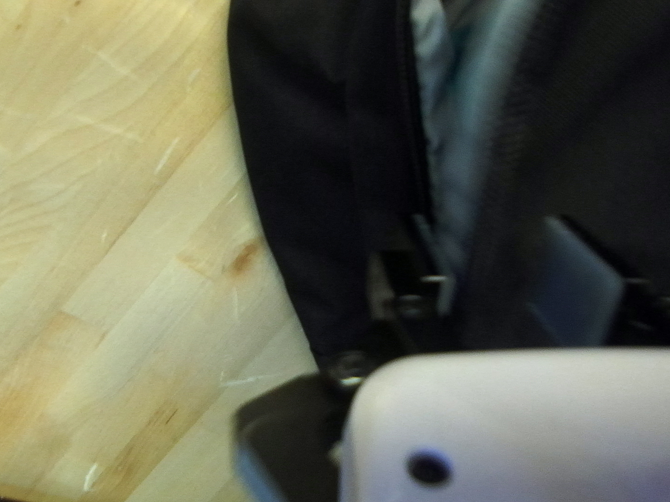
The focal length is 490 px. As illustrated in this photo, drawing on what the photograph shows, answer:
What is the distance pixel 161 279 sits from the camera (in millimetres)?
248

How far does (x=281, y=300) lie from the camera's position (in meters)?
0.29

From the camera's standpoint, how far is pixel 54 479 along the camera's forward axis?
27.3 cm

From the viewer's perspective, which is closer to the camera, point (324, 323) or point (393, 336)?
point (393, 336)

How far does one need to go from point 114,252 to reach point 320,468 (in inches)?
7.13

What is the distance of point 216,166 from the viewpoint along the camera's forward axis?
0.768 ft

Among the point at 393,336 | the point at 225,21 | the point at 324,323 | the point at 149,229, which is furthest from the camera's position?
the point at 324,323

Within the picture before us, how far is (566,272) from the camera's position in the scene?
5.78 inches

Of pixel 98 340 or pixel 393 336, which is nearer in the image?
pixel 393 336

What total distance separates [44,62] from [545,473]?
212 millimetres

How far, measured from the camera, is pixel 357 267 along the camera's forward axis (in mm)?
243

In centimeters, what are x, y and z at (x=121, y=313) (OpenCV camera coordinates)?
(-11.1, 3.3, 24.6)

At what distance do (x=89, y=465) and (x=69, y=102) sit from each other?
8.24 inches

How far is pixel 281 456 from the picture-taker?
0.09m

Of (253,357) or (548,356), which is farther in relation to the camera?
(253,357)

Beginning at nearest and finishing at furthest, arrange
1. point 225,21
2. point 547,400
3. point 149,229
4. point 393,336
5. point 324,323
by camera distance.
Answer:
point 547,400 < point 393,336 < point 225,21 < point 149,229 < point 324,323

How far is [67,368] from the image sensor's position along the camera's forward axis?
0.25 m

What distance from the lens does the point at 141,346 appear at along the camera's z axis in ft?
0.85

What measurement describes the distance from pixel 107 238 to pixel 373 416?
192 millimetres

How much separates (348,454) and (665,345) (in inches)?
3.16

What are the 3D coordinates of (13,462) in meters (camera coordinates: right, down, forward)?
(-0.176, 0.117, 0.257)

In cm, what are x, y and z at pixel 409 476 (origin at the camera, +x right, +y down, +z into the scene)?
(1.0, 3.0, 6.7)

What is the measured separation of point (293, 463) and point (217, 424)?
24.2cm
